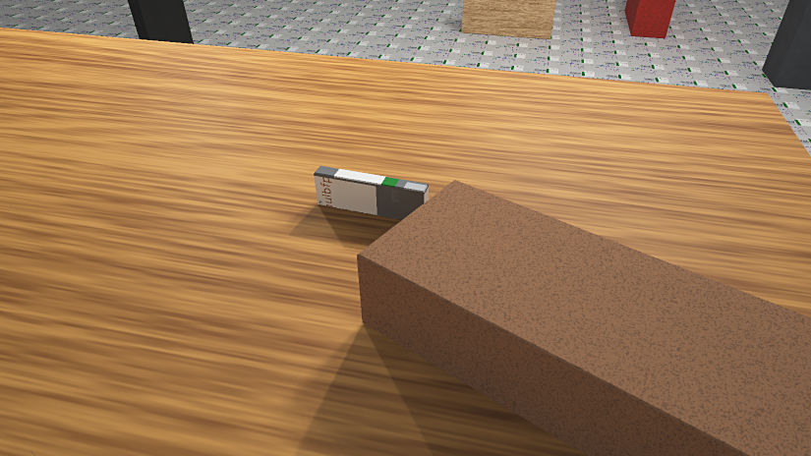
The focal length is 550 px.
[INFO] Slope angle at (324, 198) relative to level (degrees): 90
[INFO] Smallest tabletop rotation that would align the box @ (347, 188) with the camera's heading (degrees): 72
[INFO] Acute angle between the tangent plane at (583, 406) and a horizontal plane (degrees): 90
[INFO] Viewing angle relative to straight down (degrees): 53
